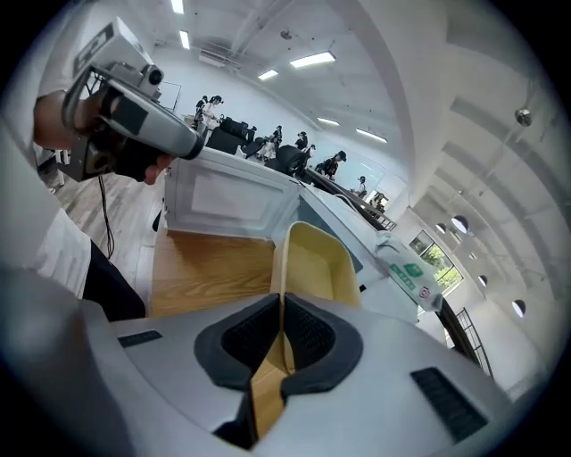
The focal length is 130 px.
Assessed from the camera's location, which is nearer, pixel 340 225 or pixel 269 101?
pixel 340 225

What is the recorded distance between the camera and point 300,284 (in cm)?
16.1

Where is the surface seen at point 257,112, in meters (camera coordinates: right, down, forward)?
(-1.009, -4.538, 4.407)

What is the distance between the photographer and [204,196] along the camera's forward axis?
0.326 meters

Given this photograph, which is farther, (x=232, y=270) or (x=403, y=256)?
(x=232, y=270)

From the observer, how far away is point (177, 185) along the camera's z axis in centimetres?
27.2

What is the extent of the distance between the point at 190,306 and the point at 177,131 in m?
0.323

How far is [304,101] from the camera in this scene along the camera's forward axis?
14.620 ft

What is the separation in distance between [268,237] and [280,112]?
6.257 m

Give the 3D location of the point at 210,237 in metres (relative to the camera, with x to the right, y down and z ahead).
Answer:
(-0.231, 0.038, 0.399)

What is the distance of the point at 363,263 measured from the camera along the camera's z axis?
0.256 m

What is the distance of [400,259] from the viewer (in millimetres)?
185

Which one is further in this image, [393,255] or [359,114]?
[359,114]

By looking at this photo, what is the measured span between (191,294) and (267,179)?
0.345 metres

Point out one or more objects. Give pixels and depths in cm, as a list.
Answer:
- container (315, 263): 18.8 cm

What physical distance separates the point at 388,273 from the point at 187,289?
0.426m

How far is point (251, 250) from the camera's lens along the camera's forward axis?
0.453 metres

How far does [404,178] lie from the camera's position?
3575 millimetres
